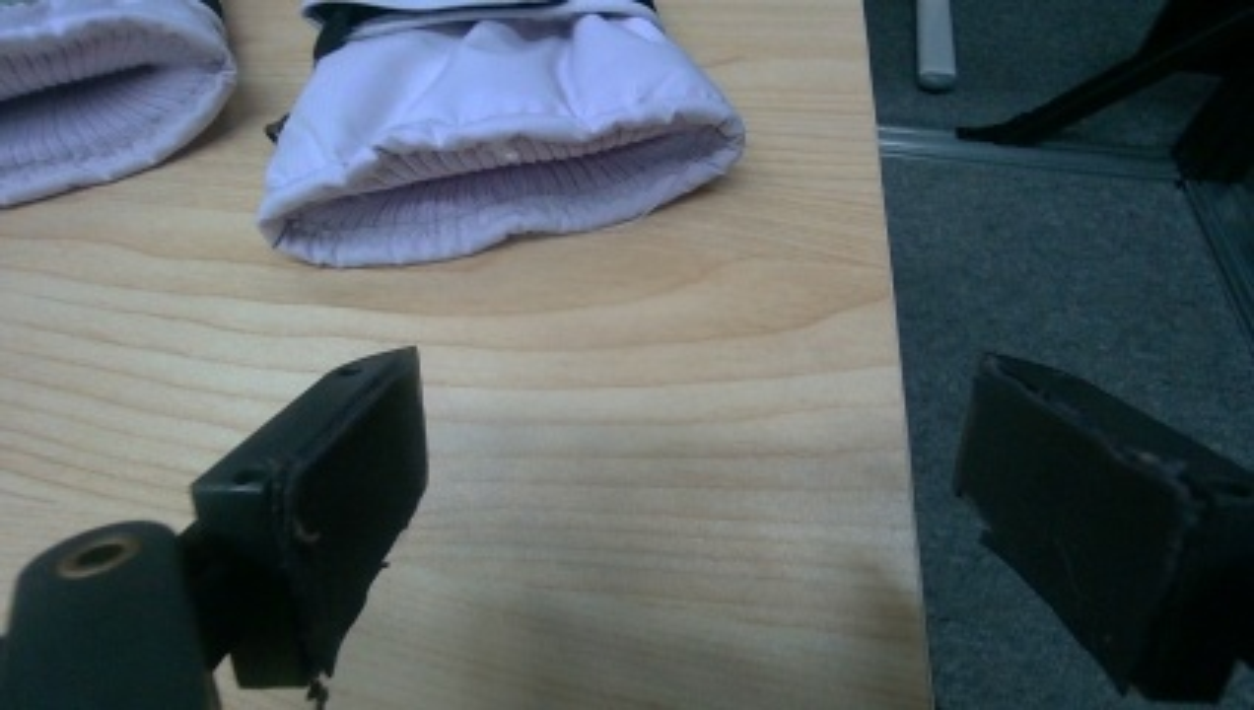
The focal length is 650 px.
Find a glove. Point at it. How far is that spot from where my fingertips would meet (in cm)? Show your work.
Where the fingertips would meet: pixel (676, 392), depth ≈ 11.2 cm
Glove: pixel (498, 119), depth ≈ 14.6 cm
Forward = object depth - fingertip depth = 14.6 - 11.2 = 3.4 cm
Right of the fingertips ≈ -3.8 cm
Down from the fingertips ≈ -6.0 cm
Distance = √(forward² + right² + down²) = √(3.4² + (-3.8)² + (-6.0)²) = 7.9 cm
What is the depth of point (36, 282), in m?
0.167
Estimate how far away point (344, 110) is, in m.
0.153
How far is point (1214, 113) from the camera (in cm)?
106.9
